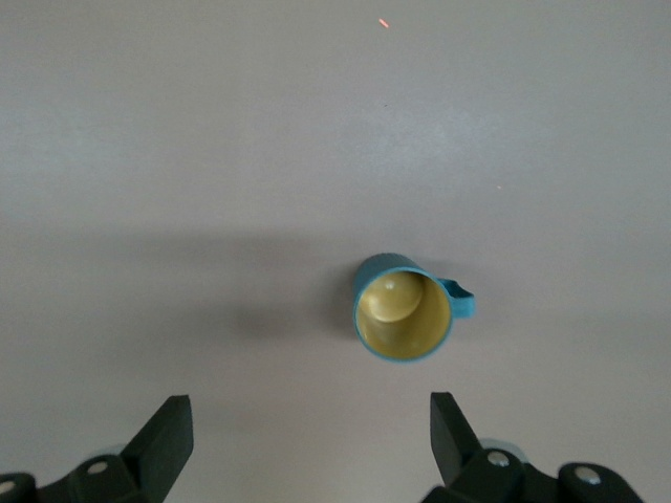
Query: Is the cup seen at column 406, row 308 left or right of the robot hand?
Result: Right
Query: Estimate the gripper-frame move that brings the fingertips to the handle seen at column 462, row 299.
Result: 0.118 m right; 0.000 m up; 0.179 m forward
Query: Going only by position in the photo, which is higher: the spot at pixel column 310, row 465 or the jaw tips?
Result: The jaw tips
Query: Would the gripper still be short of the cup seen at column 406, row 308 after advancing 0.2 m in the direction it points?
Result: Yep
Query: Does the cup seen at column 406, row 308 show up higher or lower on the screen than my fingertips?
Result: Higher
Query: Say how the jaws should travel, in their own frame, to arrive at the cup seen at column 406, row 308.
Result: 0.083 m right; 0.026 m down; 0.250 m forward
